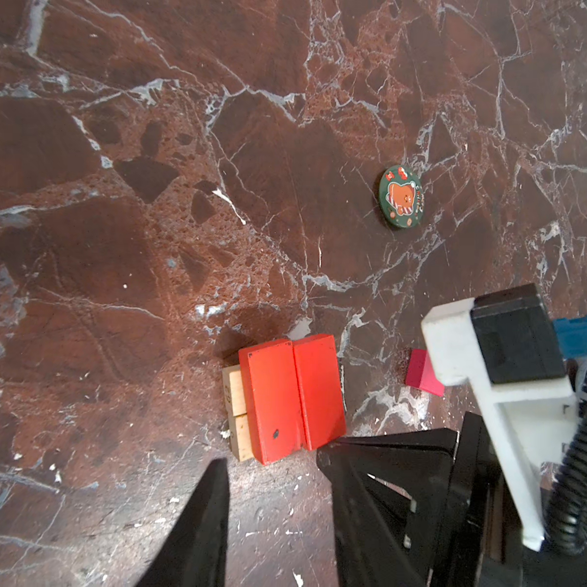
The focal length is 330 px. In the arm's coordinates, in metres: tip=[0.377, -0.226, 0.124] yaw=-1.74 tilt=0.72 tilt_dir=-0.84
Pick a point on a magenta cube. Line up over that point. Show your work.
Magenta cube: at (421, 375)
Spot straight below the gripper: (188, 400)
Offset right in the image ≈ 0.182 m
Offset up in the image ≈ 0.002 m
Image right, in the arm's axes = (cos(yaw), sin(yaw)) = (cos(-1.74), sin(-1.74)) = (-0.168, -0.986)
Image up, in the arm's axes = (-sin(yaw), cos(yaw)) = (0.986, -0.168)
Move = offset right · image right + offset up · image up = 0.182 · (-0.168, -0.986) + 0.002 · (0.986, -0.168) = (-0.029, -0.180) m
Target = tip + move = (0.377, -0.226) + (-0.029, -0.180) = (0.348, -0.406) m
Length of the move = √((-0.029)² + (-0.180)²) = 0.182 m
Lined up already (within 0.02 m)? 0.182 ≥ 0.02, so no
